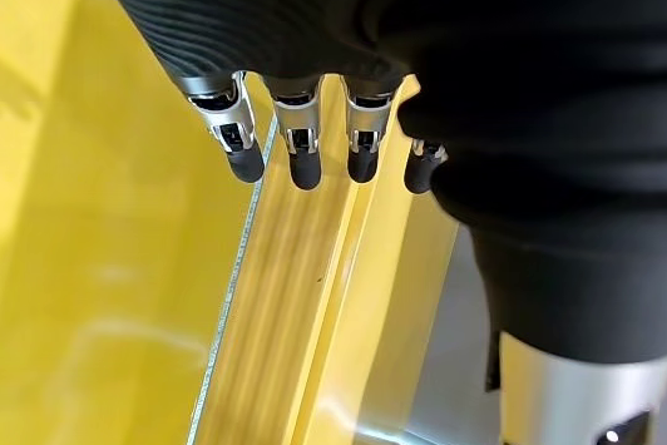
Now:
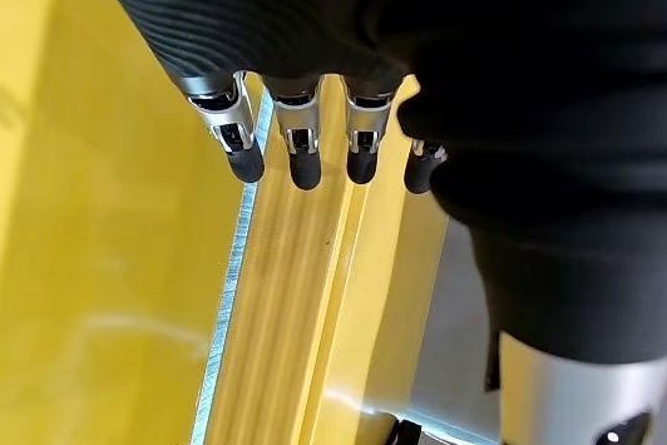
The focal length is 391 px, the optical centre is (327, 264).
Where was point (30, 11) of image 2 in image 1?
[55, 10]
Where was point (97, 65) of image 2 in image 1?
[116, 67]
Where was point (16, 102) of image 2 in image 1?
[37, 96]
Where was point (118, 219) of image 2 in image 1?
[127, 221]
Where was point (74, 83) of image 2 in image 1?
[93, 83]
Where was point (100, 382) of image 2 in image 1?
[98, 387]
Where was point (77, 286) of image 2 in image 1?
[81, 286]
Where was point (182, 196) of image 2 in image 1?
[191, 201]
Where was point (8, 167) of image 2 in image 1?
[22, 161]
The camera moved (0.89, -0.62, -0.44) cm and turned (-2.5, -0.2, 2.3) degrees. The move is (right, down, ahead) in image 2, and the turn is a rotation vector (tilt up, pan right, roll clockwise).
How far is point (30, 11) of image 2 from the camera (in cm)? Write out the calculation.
Match in image 1: (55, 10)
Lens distortion: small
Corrected for the turn = (55, 10) rotated by (2.5, 0.2, -2.3) degrees = (38, -3)
Disparity in y = -3 - 11 = -14 px
Pixels from centre = -3 - 264 = -267 px
Depth = (focal length * move down - pixels from centre * move ahead) / disparity = (391 * (-0.62) - (-267) * (-0.44)) / (-14) = (-242.42 - 117.48) / (-14) = -359.9 / (-14) = 25.7 cm
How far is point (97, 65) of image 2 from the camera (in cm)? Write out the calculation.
Match in image 1: (116, 67)
Lens distortion: small
Corrected for the turn = (116, 67) rotated by (2.5, 0.2, -2.3) degrees = (105, 54)
Disparity in y = 54 - 65 = -11 px
Pixels from centre = 54 - 264 = -210 px
Depth = (focal length * move down - pixels from centre * move ahead) / disparity = (391 * (-0.62) - (-210) * (-0.44)) / (-11) = (-242.42 - 92.4) / (-11) = -334.82 / (-11) = 30.4 cm
